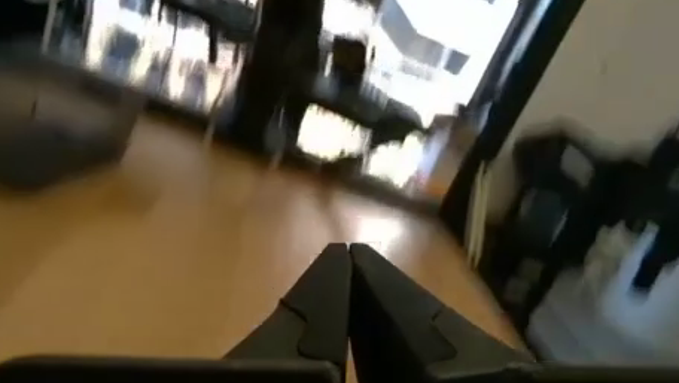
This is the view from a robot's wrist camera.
Pixel (170, 273) is at a depth of 41.8 centimeters.
Checking pixel (219, 328) against pixel (27, 35), the one with less depth is pixel (219, 328).
Along the camera's viewing axis, pixel (115, 380) is 3.4 centimeters out.
The distance from the camera to pixel (524, 97) minus the distance to pixel (420, 374) comes out to 72.5 centimeters.
Relative to the camera, pixel (317, 324) sits at a depth of 6.7 centimeters.
